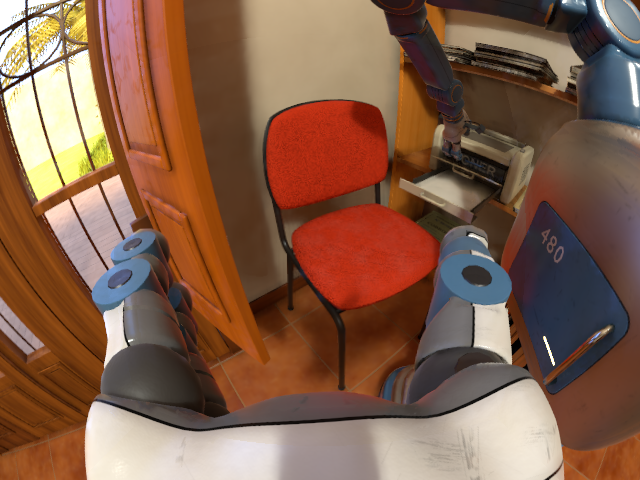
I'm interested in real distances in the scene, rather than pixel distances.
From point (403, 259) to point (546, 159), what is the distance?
0.483 m

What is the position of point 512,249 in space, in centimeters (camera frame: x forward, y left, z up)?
(29.4, -26.5, -1.3)

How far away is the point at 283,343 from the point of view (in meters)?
0.989

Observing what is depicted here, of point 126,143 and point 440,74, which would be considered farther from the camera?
point 440,74

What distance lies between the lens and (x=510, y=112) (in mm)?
821

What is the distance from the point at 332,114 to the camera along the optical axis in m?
0.706

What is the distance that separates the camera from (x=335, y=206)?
43.52 inches

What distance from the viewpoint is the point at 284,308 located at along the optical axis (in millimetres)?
1130

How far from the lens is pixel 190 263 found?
393 mm

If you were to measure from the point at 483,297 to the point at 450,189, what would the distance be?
85.0cm

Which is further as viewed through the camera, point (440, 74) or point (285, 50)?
point (285, 50)

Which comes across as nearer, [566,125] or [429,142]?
[566,125]

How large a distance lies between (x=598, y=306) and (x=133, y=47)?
1.701ft

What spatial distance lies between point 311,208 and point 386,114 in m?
0.524

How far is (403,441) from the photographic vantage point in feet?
0.085

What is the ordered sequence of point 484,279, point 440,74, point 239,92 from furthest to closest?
point 239,92
point 440,74
point 484,279

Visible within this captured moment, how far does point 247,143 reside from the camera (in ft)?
2.388

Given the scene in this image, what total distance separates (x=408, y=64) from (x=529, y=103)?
537 mm

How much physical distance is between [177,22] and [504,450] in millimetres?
302

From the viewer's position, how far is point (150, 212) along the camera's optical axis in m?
0.399

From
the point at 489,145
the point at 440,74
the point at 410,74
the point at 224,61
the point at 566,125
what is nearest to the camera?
the point at 566,125

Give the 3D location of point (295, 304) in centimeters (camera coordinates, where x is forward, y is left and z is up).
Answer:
(114.7, 11.0, -28.9)

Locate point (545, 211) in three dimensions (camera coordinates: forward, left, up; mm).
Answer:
(217, -253, 32)
